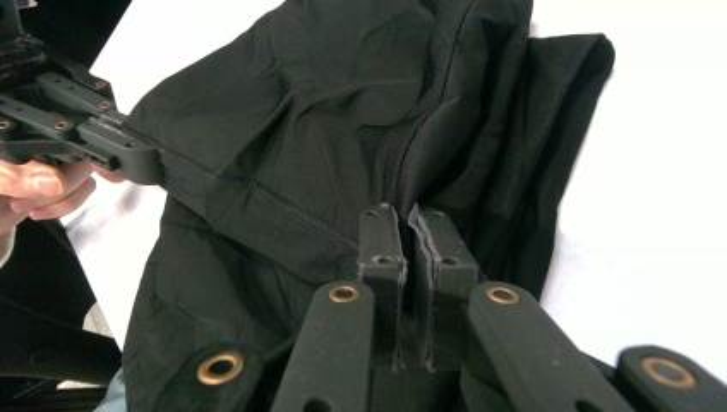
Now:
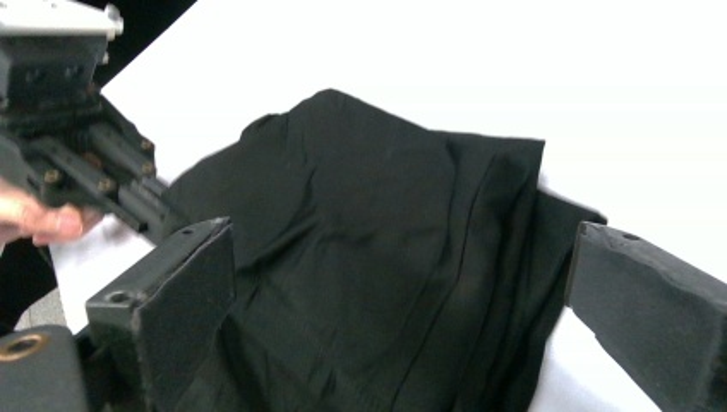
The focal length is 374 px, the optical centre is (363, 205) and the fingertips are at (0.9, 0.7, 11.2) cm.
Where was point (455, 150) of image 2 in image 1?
[431, 2]
